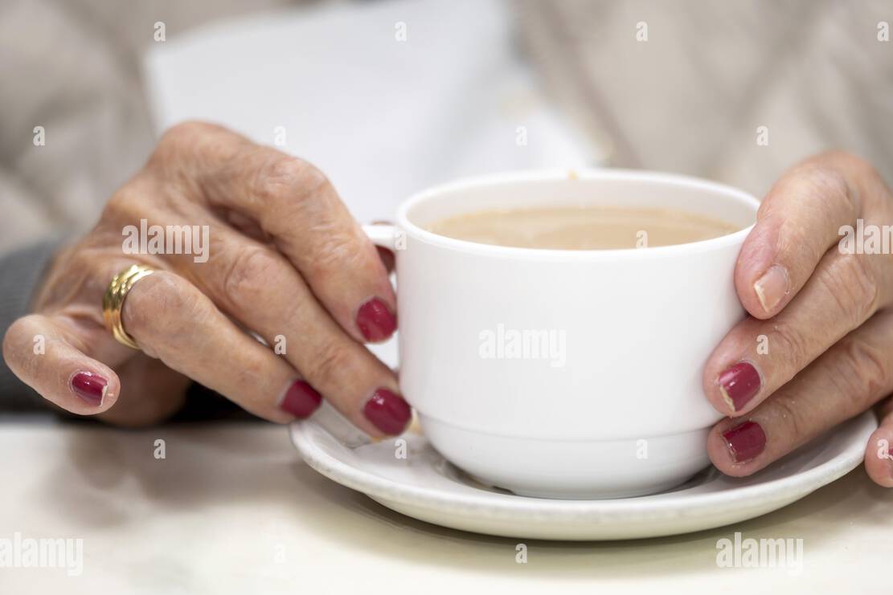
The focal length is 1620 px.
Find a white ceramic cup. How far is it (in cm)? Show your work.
Position in the image: (564, 335)
Endpoints: (401, 329), (718, 341)
Size in pixels = √((718 − 401)² + (341 − 329)²) = 317 px
Real size ≈ 8.3 cm
Depth = focal length × real size / size in pixels = 1620 × 8.3 / 317 = 42.4 cm
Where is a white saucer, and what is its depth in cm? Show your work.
Position in the image: (567, 519)
Endpoints: (303, 457), (850, 470)
Size in pixels = √((850 − 303)² + (470 − 457)²) = 547 px
Real size ≈ 14.5 cm
Depth = focal length × real size / size in pixels = 1620 × 14.5 / 547 = 42.9 cm
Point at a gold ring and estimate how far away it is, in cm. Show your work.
Position in the image: (118, 300)
Endpoints: (114, 337), (129, 266)
Size in pixels = √((129 − 114)² + (337 − 266)²) = 73 px
Real size ≈ 2.1 cm
Depth = focal length × real size / size in pixels = 1620 × 2.1 / 73 = 46.6 cm
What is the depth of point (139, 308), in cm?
46.8
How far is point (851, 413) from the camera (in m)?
0.48
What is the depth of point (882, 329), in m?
0.49
